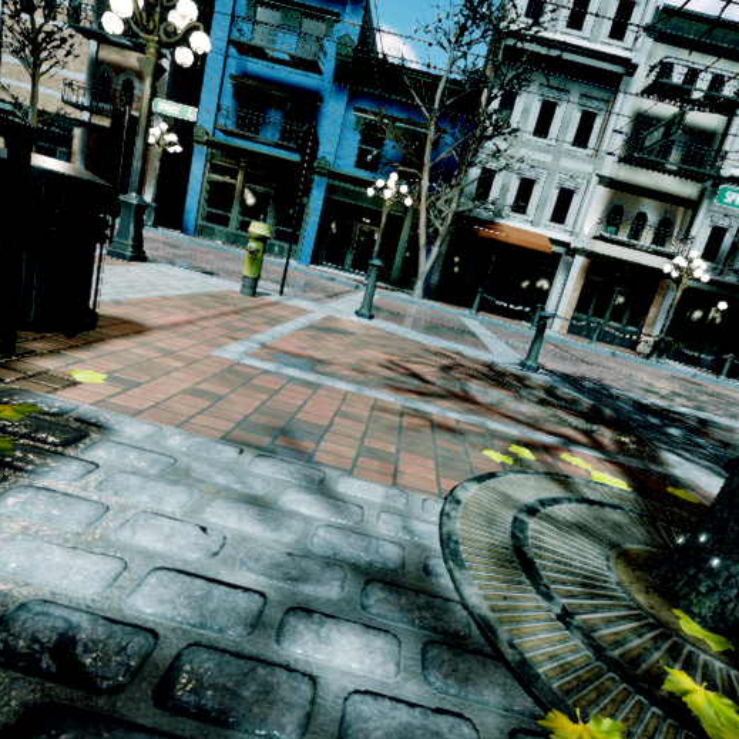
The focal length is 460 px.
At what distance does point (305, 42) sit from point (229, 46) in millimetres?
2968

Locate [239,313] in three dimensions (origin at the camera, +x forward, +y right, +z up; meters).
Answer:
(4.84, -1.36, 0.59)

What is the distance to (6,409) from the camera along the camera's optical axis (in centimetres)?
162

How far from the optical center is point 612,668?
1144 mm

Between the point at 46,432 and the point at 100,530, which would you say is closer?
the point at 100,530

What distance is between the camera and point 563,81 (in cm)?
1714

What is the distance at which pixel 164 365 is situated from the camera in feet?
8.79

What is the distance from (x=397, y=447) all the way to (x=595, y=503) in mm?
981

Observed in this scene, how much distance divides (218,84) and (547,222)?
555 inches

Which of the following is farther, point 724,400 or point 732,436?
point 724,400

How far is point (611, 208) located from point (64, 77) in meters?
22.7

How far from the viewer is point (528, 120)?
17714mm

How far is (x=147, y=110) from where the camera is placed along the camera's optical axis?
6.17 metres

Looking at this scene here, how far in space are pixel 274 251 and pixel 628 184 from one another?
14.4 metres

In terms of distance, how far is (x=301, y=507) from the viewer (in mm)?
1542

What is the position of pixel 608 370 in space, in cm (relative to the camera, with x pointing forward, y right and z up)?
(969, 519, -3)

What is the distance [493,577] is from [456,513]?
0.35 m

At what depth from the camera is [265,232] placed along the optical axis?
6015 mm

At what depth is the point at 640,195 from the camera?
57.7 feet

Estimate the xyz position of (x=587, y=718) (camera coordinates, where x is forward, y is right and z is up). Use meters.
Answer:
(0.99, 0.48, -0.76)

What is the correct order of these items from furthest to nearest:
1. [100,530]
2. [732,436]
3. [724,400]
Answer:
[724,400]
[732,436]
[100,530]

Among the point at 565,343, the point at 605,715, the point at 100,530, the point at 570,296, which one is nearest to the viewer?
the point at 605,715

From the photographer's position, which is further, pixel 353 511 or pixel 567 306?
pixel 567 306
